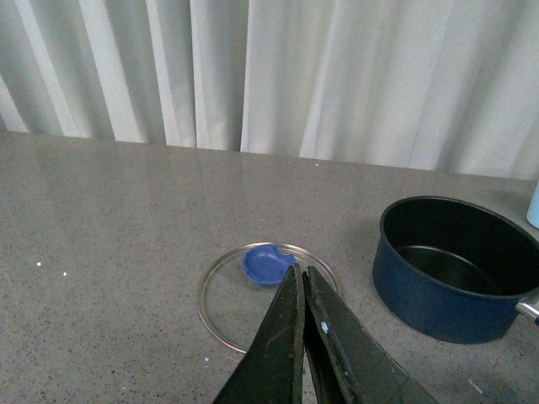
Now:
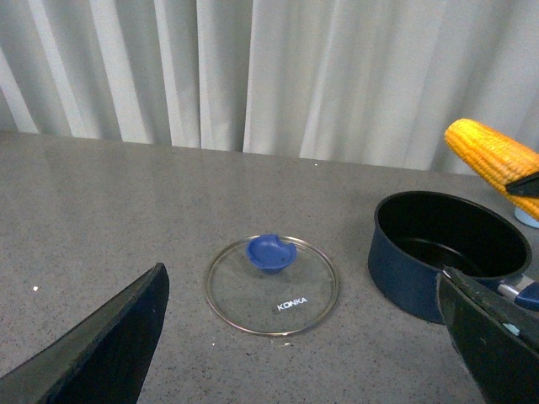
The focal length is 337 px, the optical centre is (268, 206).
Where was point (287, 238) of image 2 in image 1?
[286, 246]
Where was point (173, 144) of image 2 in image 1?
[168, 143]
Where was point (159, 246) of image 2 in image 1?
[150, 255]
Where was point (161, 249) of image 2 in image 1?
[152, 258]
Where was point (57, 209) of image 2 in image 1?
[44, 214]
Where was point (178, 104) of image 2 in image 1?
[172, 102]
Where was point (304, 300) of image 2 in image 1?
hidden
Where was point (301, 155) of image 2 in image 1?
[301, 154]
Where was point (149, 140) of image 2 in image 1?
[143, 139]
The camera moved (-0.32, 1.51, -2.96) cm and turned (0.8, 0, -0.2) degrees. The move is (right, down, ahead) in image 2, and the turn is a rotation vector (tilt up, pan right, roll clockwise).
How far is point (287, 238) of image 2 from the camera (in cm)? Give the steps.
Match in image 1: (286, 246)
Lens distortion: small
With the camera's turn undone = (286, 246) rotated by (-0.8, 0, 0.2) degrees = (286, 251)
Parallax in y = 251 - 238 = 13 px
Pixels from centre = 251 - 206 = 45 px
Depth = (focal length * move down - pixels from centre * move ahead) / parallax = (337 * 1.51 - 45 * (-2.96)) / 13 = (508.87 - (-133.2)) / 13 = 642.07 / 13 = 49.4 cm
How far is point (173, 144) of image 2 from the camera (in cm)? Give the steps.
Match in image 1: (168, 143)
Lens distortion: small
With the camera's turn undone = (168, 143) rotated by (-0.8, 0, 0.2) degrees = (168, 148)
Parallax in x = 168 - 173 = -5 px, too small to triangulate
Depth by eye ~ 79.2 cm
